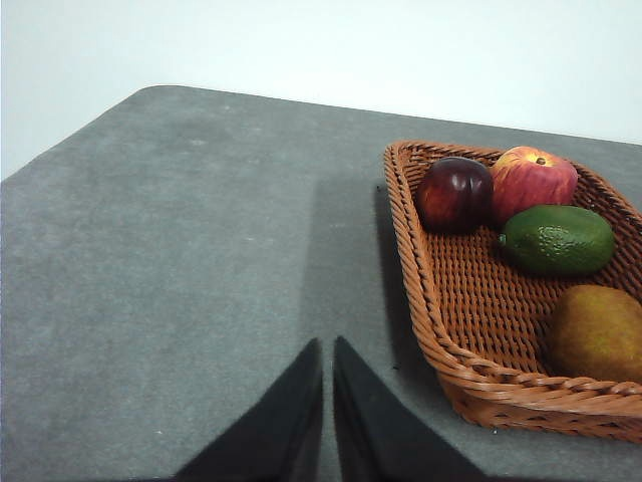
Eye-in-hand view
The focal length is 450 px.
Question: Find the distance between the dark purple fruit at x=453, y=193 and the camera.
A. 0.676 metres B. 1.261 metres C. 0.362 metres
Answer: C

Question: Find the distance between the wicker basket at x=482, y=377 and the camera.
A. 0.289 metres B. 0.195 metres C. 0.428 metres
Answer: B

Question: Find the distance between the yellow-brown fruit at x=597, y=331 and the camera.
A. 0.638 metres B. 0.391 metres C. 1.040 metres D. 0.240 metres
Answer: D

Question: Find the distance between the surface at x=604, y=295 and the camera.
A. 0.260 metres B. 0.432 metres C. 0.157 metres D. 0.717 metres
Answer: A

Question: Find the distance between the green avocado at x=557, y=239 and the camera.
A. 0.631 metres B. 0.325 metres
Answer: B

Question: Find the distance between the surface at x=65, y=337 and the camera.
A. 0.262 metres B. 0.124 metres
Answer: A

